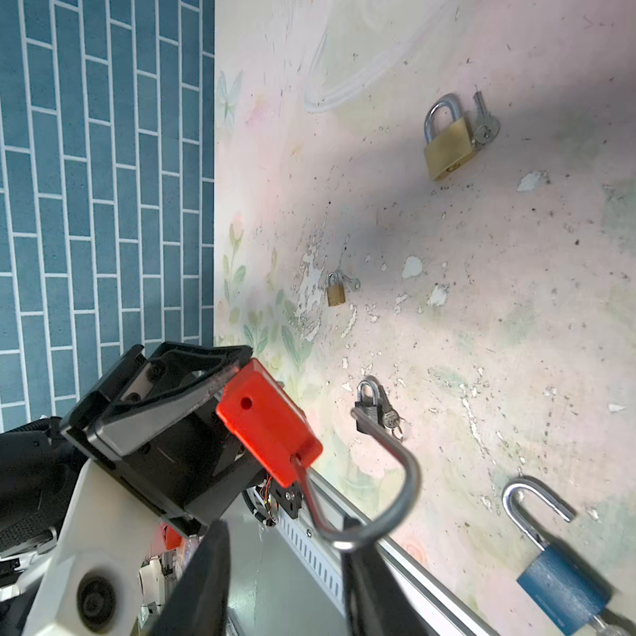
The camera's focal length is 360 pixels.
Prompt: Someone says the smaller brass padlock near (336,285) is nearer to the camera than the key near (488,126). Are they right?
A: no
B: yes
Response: A

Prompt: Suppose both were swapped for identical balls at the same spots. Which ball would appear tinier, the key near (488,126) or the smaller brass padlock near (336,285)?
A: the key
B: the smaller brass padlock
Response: B

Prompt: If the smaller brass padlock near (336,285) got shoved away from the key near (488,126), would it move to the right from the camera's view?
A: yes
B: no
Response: B

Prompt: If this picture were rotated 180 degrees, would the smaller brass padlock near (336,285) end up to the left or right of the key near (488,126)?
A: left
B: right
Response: B

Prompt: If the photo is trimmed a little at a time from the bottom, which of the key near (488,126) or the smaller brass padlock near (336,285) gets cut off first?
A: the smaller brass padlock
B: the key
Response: A

